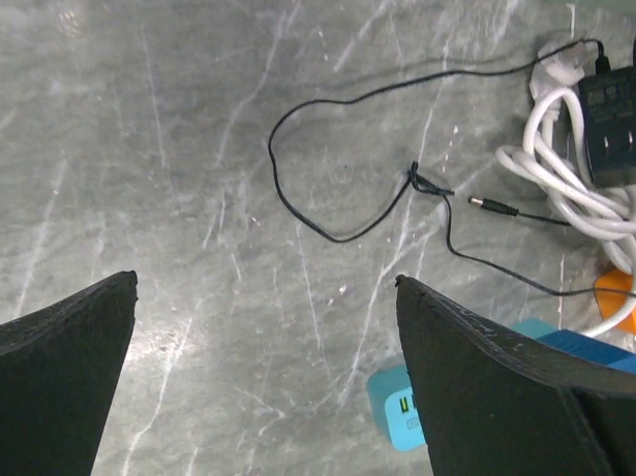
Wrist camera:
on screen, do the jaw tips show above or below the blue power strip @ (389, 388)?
above
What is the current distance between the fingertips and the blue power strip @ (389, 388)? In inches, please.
8.5 in
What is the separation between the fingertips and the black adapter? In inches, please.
12.0 in
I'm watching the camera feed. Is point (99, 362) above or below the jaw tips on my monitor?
below
